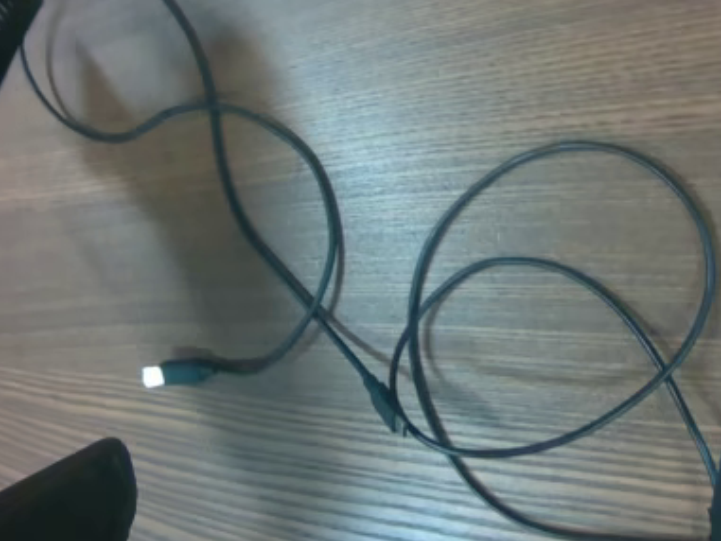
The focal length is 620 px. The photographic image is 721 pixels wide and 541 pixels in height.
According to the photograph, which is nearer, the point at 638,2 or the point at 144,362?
the point at 638,2

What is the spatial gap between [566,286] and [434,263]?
0.213 feet

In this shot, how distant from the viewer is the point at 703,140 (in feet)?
0.74

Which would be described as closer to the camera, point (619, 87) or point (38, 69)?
point (619, 87)

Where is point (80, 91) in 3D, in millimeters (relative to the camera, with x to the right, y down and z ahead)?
(-187, -121, 432)

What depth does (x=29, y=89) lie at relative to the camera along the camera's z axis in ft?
1.52

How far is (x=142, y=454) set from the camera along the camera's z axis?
0.42m

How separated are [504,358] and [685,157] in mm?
116

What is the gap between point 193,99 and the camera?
1.231ft

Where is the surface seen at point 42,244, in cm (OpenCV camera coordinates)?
(-22.5, -1.9, 46.6)

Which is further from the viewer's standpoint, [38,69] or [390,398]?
[38,69]

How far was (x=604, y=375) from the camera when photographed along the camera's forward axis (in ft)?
0.83

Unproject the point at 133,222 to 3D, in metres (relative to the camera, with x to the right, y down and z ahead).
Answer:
(-0.143, -0.031, 0.410)

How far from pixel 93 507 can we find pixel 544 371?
8.44 inches

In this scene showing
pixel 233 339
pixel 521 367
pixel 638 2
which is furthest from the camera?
pixel 233 339

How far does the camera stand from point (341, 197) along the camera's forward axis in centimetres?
32.1

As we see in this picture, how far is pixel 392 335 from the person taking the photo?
0.31 metres

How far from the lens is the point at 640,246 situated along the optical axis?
241 mm

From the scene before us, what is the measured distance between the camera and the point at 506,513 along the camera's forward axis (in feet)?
0.92

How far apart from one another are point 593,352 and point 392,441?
0.373 feet

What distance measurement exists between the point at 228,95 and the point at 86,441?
10.35 inches

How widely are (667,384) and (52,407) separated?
1.372 ft

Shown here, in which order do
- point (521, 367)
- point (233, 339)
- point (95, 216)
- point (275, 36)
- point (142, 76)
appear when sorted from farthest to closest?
point (95, 216)
point (142, 76)
point (233, 339)
point (275, 36)
point (521, 367)
